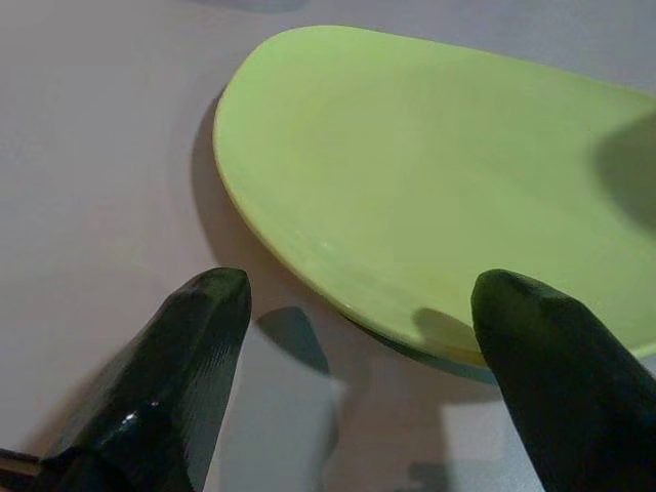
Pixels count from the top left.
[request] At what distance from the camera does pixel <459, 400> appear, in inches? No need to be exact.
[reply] 4 inches
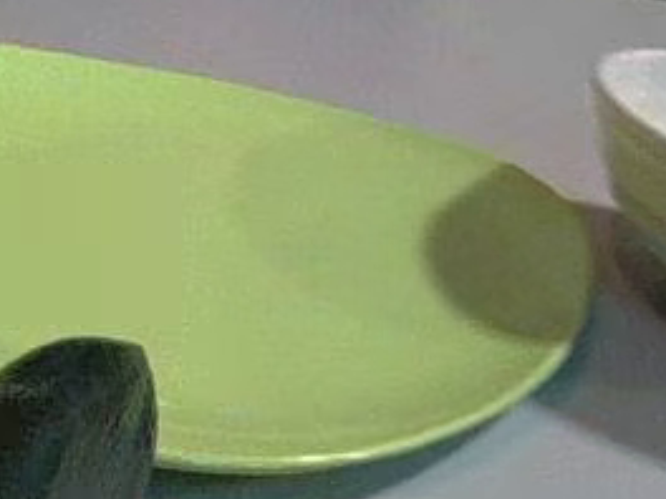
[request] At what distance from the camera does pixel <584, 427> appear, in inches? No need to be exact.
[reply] 10 inches
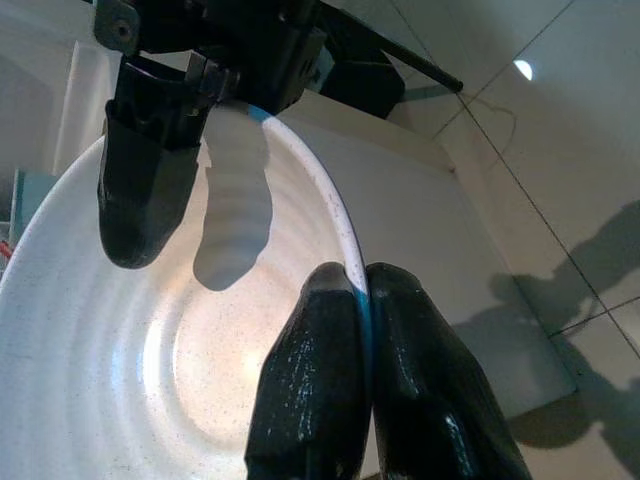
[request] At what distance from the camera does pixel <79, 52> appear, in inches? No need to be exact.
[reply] 21 inches
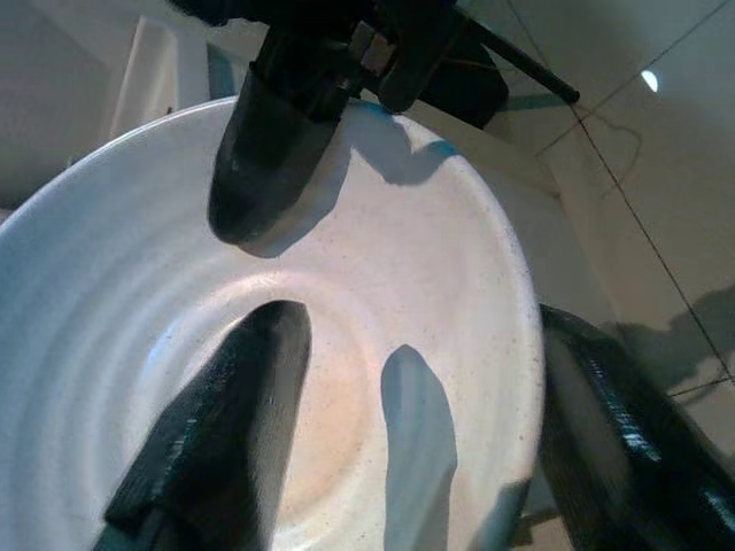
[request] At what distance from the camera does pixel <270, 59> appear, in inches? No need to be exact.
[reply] 5 inches
